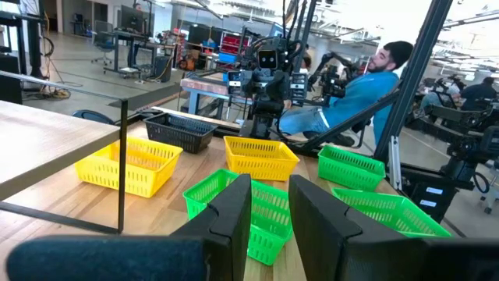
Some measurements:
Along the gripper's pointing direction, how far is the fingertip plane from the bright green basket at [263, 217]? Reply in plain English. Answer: The bright green basket at [263, 217]: 0.253 m.
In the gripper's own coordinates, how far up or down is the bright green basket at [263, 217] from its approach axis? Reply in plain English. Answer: Nudge it 0.202 m down.
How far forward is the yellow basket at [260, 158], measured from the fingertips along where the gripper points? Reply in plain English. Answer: About 0.387 m.
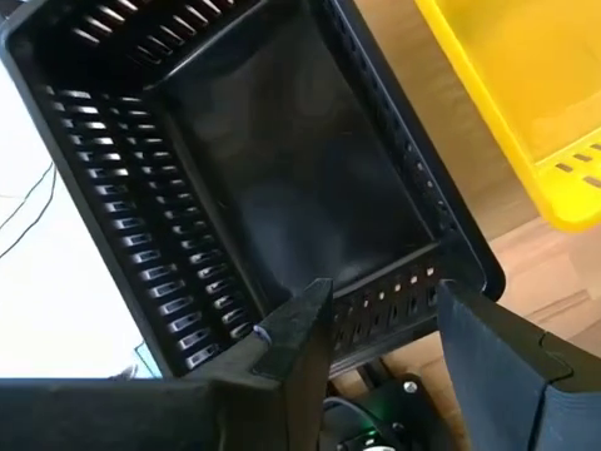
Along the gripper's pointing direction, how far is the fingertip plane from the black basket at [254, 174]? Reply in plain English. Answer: The black basket: 0.095 m.
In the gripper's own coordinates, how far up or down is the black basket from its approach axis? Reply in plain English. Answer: Nudge it 0.013 m up.
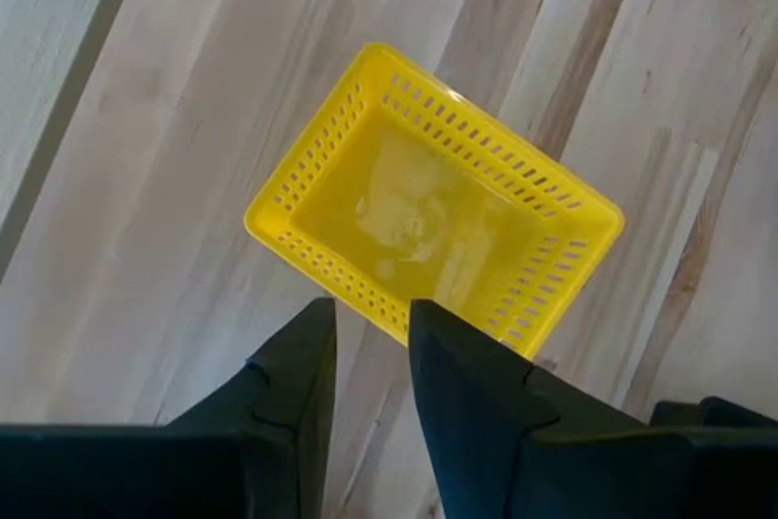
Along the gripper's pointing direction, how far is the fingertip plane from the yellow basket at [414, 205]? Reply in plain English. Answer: The yellow basket: 0.199 m.
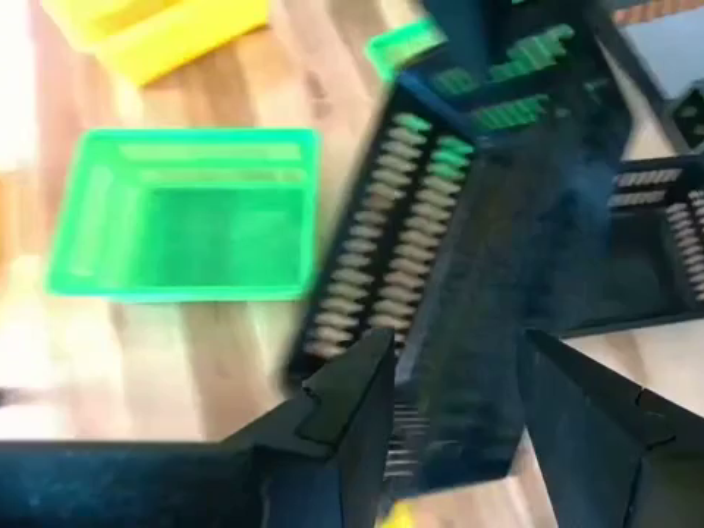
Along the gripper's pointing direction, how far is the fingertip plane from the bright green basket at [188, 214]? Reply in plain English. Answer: The bright green basket at [188, 214]: 0.248 m.
